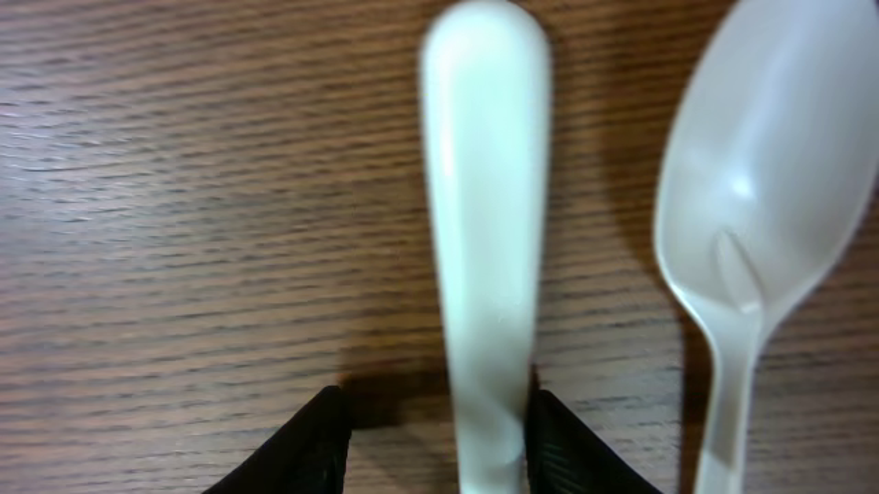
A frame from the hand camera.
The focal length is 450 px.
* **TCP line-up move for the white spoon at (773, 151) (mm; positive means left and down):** (-62, -53)
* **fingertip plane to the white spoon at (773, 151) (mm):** 9
